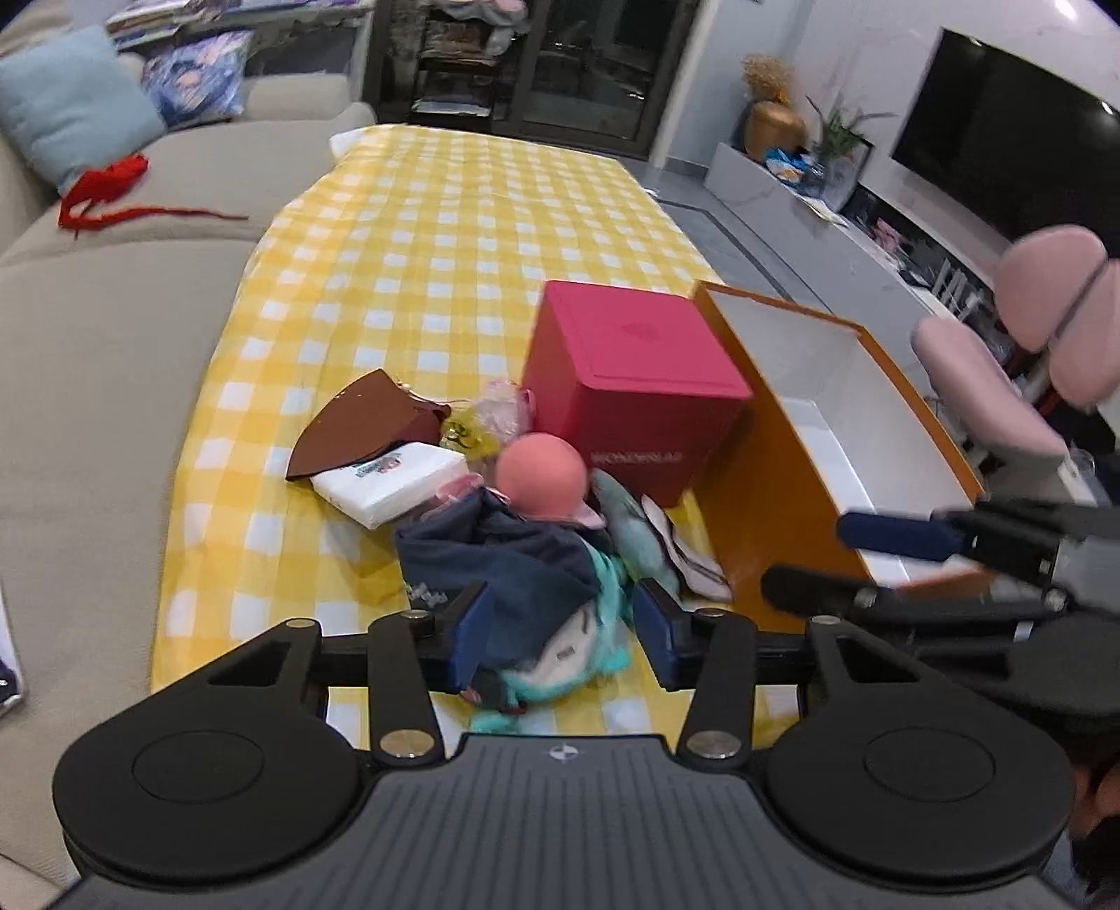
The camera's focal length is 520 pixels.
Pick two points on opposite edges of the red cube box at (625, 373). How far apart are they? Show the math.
Actual size ≈ 14.5 cm
Endpoints: (538, 315), (722, 437)
Apparent size = √((722 − 538)² + (437 − 315)²) = 221 px
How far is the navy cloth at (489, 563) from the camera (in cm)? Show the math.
Actual size ≈ 8.4 cm
Endpoints: (436, 512), (558, 629)
Apparent size = √((558 − 436)² + (629 − 512)²) = 169 px
Distance = focal length × actual size ÷ apparent size = 520 × 8.4 ÷ 169 = 25.8 cm
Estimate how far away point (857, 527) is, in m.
0.188
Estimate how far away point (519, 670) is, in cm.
24.3
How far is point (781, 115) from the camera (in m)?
1.931
